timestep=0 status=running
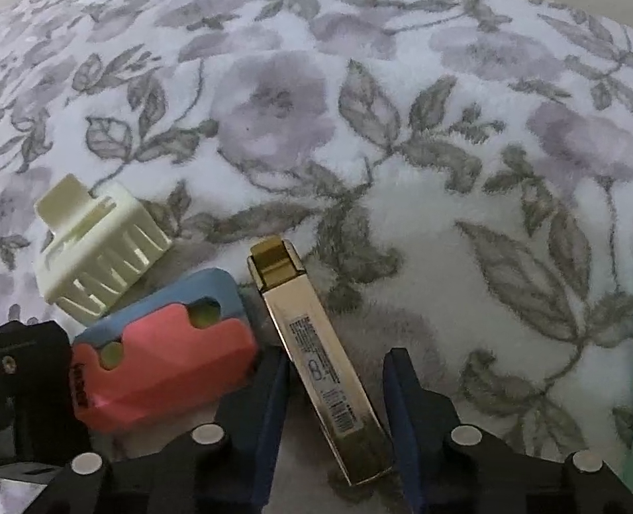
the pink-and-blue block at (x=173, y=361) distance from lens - 11.5cm
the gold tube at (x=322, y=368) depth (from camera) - 11.0cm
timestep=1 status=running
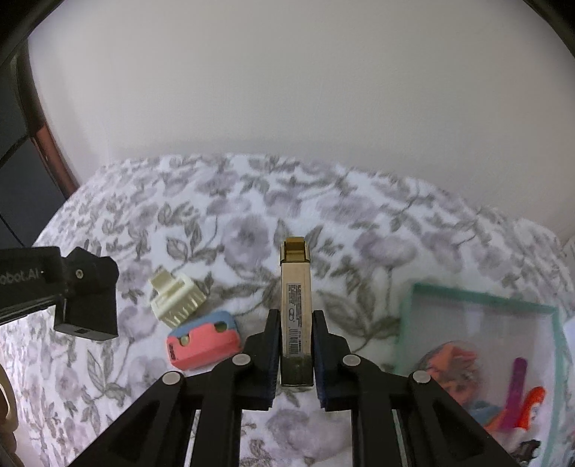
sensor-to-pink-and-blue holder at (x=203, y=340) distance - 16.8cm
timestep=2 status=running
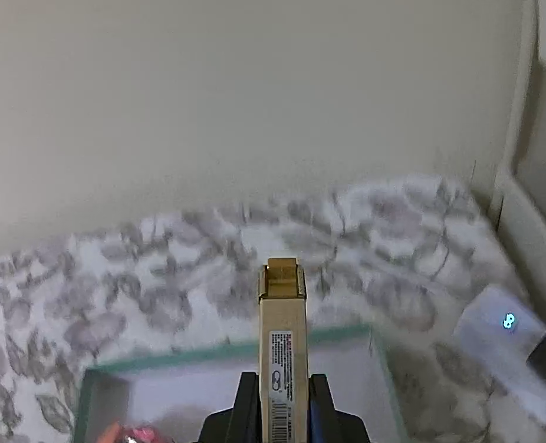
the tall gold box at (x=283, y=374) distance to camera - 10.3cm
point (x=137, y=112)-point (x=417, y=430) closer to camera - point (x=417, y=430)
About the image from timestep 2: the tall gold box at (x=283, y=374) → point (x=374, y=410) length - 15.1cm
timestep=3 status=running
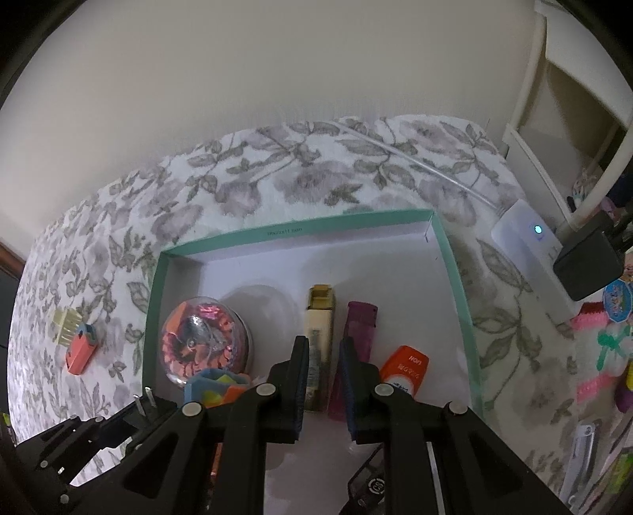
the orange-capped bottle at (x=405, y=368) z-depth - 13.0cm
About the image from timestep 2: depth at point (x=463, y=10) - 29.9cm
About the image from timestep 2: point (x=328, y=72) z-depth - 34.9cm
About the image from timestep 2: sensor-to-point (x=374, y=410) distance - 21.4cm
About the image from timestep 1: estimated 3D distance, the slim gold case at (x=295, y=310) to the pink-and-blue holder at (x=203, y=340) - 11.2cm
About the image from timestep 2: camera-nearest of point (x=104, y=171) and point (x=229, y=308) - point (x=229, y=308)
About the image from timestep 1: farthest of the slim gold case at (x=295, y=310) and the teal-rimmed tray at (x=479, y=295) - the teal-rimmed tray
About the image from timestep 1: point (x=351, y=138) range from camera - 33.0cm
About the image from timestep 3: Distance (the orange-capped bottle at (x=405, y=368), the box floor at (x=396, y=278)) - 6.9cm
